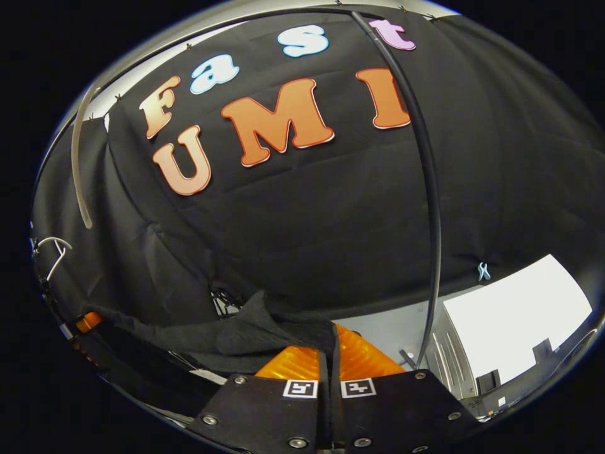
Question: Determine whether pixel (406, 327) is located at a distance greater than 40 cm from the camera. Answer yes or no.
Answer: Yes

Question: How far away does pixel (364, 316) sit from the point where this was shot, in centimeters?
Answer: 111.6 cm

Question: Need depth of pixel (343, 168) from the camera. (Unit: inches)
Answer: 28.1 in

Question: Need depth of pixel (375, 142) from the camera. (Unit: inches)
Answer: 25.7 in

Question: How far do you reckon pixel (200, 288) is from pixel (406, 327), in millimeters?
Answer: 1252 mm

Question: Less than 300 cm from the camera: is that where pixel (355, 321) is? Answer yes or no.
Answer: Yes

